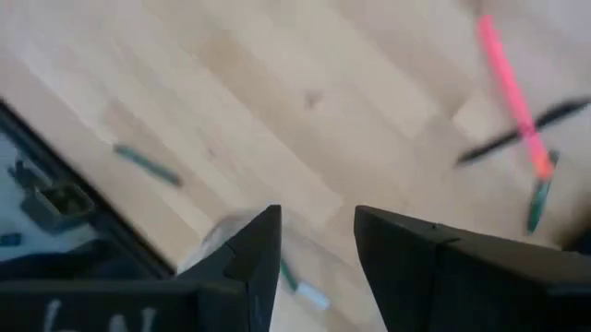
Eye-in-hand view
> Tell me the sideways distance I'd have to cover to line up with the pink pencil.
right: 20.3 centimetres
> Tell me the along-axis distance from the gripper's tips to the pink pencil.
23.2 centimetres
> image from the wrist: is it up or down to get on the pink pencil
up
